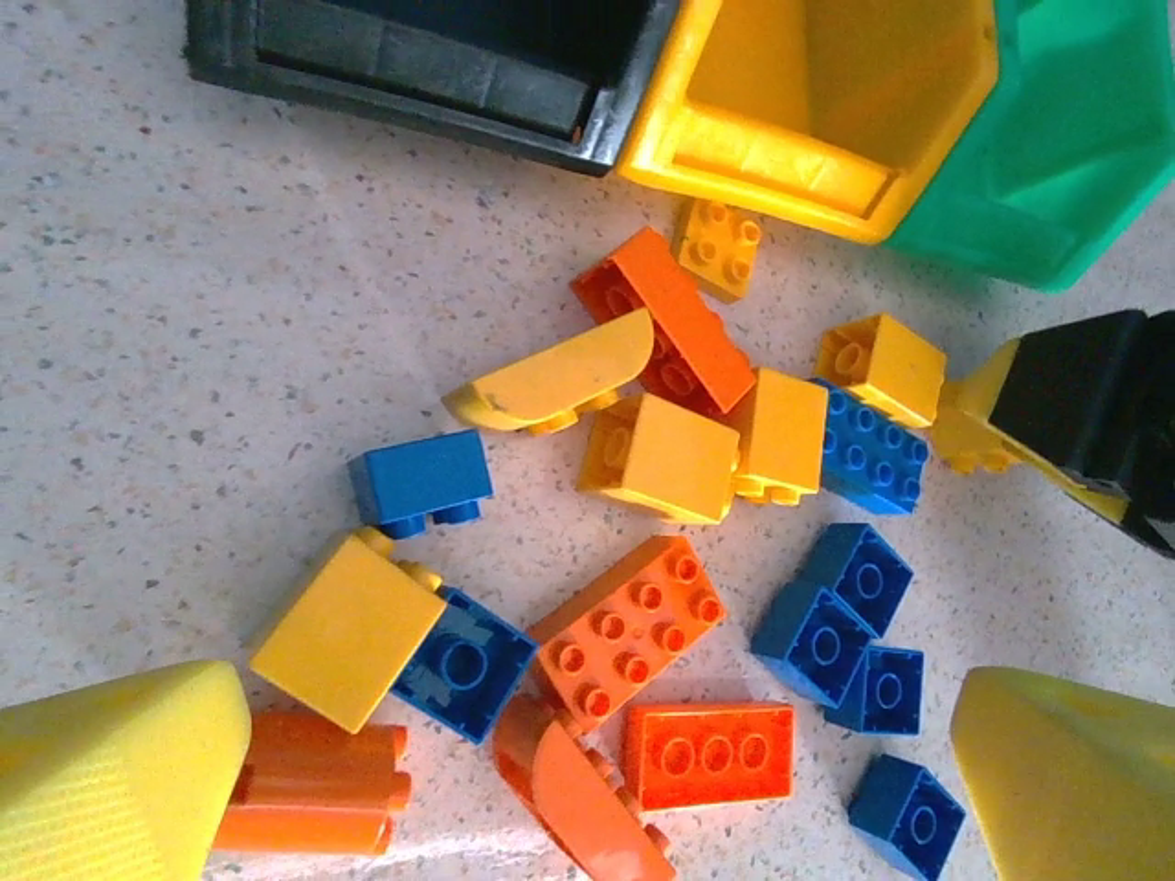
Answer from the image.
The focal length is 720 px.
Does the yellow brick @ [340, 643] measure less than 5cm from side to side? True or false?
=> True
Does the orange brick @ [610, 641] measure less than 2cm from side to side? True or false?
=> False
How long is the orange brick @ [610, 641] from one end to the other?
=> Approx. 6.3cm
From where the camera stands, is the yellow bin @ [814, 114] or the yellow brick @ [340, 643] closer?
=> The yellow brick
